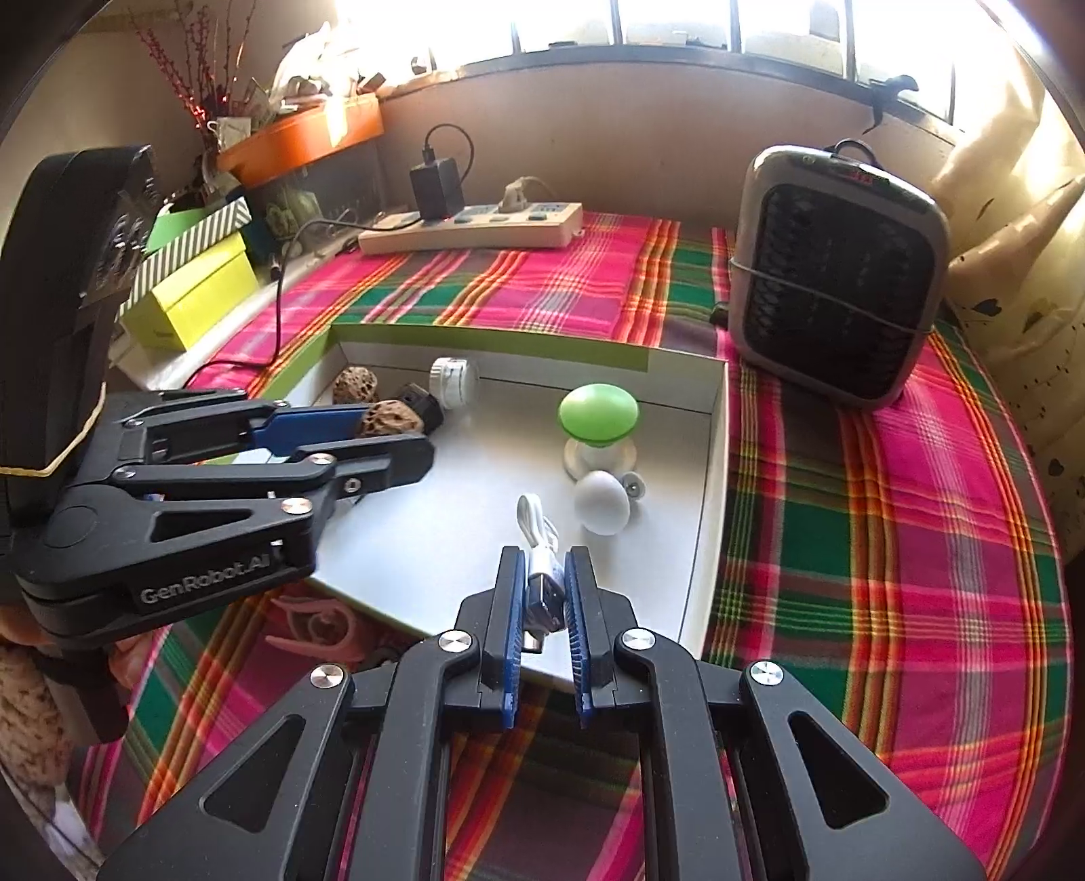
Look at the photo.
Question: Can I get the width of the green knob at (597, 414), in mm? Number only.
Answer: 32

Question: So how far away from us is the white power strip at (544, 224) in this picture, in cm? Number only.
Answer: 34.3

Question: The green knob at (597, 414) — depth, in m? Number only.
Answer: 0.164

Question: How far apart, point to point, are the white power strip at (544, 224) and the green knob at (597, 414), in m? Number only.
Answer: 0.265

